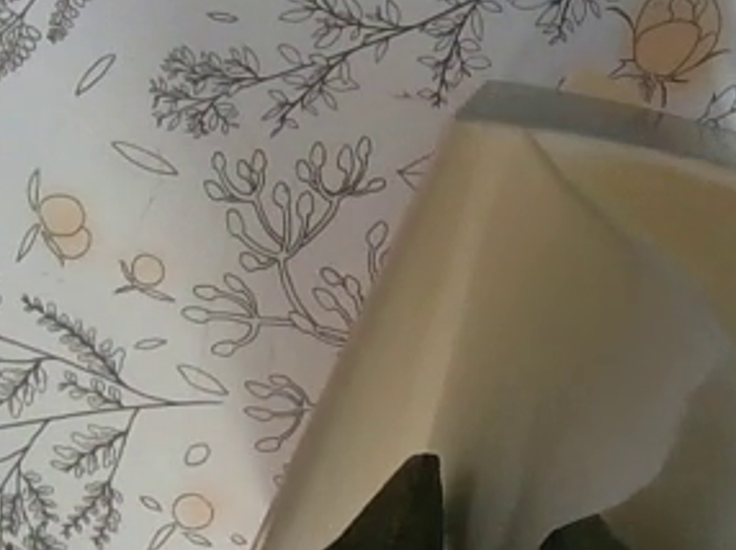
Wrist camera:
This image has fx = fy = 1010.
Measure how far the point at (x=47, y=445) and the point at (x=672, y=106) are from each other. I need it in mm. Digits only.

151

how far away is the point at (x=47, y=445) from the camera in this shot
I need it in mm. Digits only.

228

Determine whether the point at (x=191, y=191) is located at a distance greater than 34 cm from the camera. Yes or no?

no

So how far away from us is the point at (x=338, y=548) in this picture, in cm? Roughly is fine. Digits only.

10

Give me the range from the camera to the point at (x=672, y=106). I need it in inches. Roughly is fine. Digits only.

8

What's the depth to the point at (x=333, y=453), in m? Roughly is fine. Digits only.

0.21

